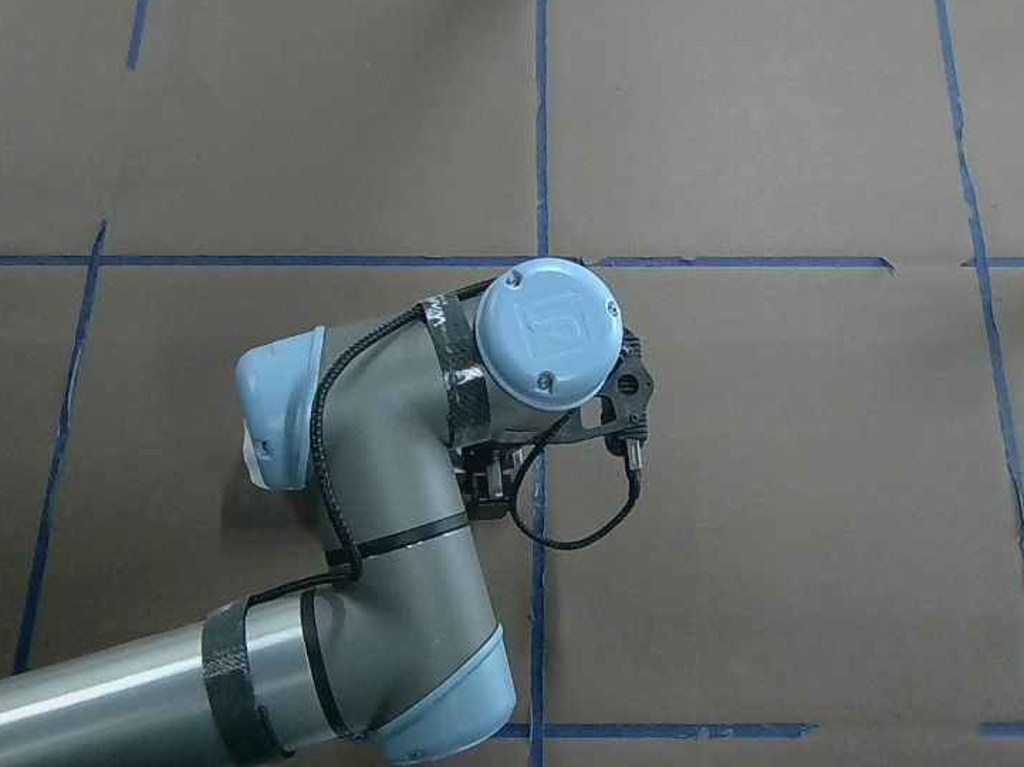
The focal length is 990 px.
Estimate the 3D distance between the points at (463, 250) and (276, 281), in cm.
17.0
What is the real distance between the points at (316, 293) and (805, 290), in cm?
43.8
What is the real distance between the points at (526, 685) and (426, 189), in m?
0.45
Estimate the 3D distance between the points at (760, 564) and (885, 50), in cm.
53.3
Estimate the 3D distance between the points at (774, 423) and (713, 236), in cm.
18.4
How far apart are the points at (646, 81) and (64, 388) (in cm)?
60.3
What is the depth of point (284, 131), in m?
0.94
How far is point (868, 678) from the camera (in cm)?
77.0
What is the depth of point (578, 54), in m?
0.98
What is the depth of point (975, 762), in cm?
75.4
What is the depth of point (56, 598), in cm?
78.8
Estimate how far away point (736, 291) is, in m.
0.89
